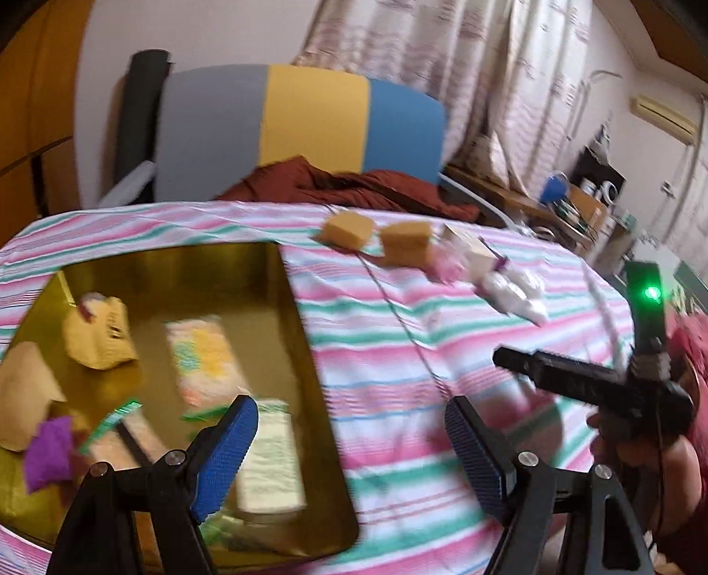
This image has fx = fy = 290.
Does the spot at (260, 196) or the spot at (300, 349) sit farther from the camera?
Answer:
Probably the spot at (260, 196).
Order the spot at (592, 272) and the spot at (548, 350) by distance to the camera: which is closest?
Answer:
The spot at (548, 350) is nearer the lens.
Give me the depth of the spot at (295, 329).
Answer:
That's 21.4 centimetres.
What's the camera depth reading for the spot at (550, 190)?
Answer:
Maybe 171.2 centimetres.
